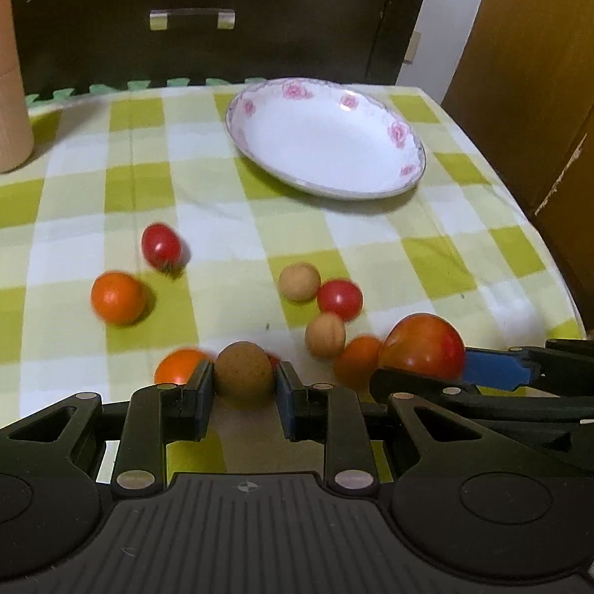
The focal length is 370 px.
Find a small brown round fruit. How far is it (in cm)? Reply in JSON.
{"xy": [243, 371], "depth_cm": 14.3}
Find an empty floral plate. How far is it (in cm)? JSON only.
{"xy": [407, 169], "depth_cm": 29.2}
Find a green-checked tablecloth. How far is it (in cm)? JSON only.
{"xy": [65, 257], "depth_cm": 23.7}
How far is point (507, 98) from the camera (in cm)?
63.6
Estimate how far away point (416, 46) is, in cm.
73.4
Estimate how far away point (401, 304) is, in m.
0.25
